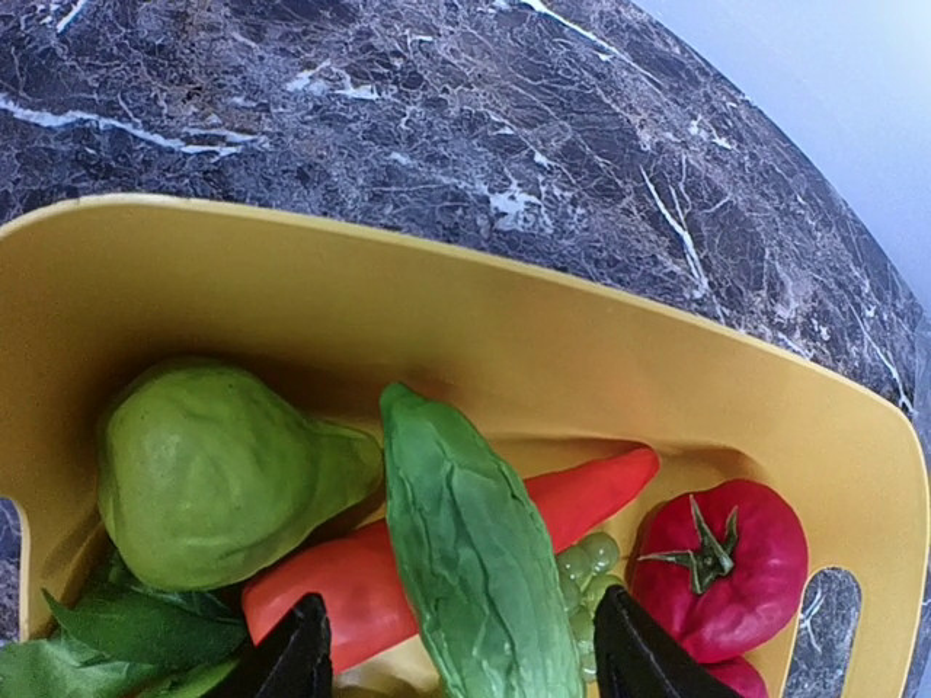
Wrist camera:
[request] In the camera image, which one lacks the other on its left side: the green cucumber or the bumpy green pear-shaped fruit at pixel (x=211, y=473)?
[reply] the bumpy green pear-shaped fruit
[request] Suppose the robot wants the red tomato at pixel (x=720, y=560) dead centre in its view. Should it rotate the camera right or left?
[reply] right
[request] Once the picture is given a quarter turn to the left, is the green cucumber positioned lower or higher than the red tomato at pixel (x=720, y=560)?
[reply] lower
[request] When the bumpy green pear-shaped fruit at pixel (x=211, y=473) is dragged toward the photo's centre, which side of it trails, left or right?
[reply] left
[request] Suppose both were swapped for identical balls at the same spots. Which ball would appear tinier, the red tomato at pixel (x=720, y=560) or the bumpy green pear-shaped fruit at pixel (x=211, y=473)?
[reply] the red tomato
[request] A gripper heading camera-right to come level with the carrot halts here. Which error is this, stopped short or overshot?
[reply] stopped short
